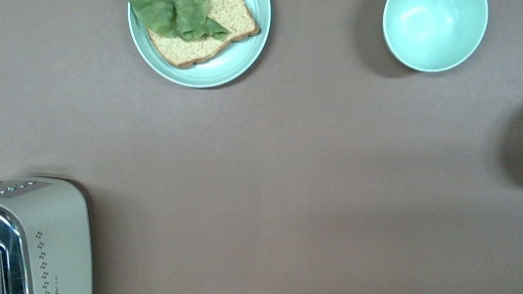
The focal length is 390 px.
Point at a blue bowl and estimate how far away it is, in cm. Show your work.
Position in the image: (435, 15)
Edge pixels: (383, 17), (487, 17)
Span in pixels = 487 - 383 = 104 px
Physical span ≈ 13.1 cm
Depth = focal length * physical span / span in pixels = 390 * 13.1 / 104 = 49.1 cm
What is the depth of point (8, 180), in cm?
57.9
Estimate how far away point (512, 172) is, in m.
0.590
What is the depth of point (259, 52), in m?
0.568
